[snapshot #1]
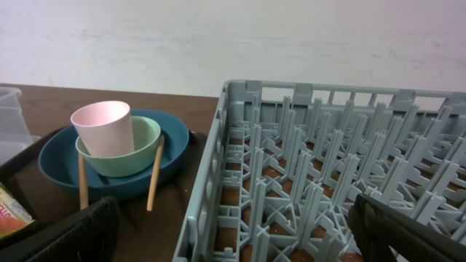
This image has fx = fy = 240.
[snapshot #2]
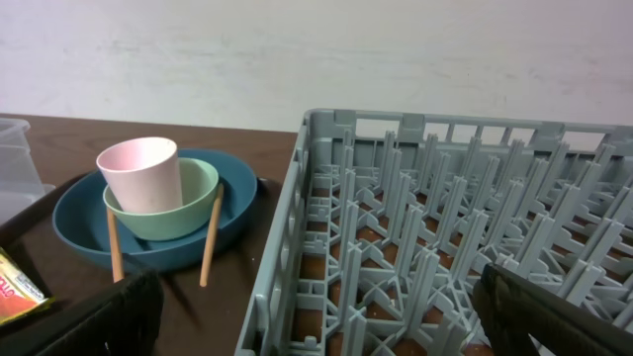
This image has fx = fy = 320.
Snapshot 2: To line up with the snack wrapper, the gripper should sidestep left.
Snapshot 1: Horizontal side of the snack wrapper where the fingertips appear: right
